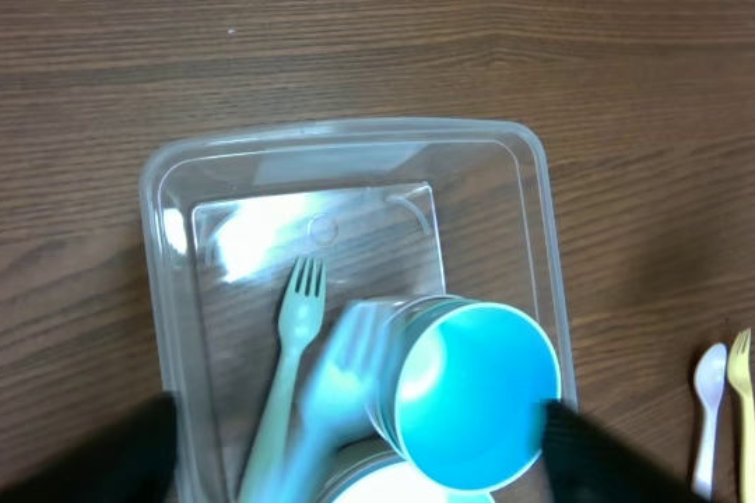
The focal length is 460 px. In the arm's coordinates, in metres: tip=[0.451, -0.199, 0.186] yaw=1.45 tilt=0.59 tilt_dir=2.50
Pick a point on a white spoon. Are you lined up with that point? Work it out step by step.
White spoon: pixel (713, 362)
Where the gripper would land: (260, 321)
Offset right in the image ≈ 0.374 m
Offset up in the image ≈ -0.041 m
Image right, in the arm's axes = (cos(yaw), sin(yaw)) = (cos(1.45), sin(1.45)) = (0.121, 0.993)
Image up, in the arm's axes = (-sin(yaw), cos(yaw)) = (-0.993, 0.121)
Move = offset right * image right + offset up * image up = 0.374 * (0.121, 0.993) + (-0.041) * (-0.993, 0.121) = (0.086, 0.366) m
Target = tip + move = (0.451, -0.199) + (0.086, 0.366) = (0.537, 0.167) m
Distance to move = sqrt(0.086^2 + 0.366^2) = 0.376 m
Lined up (within 0.02 m)? 0.376 >= 0.02, so no
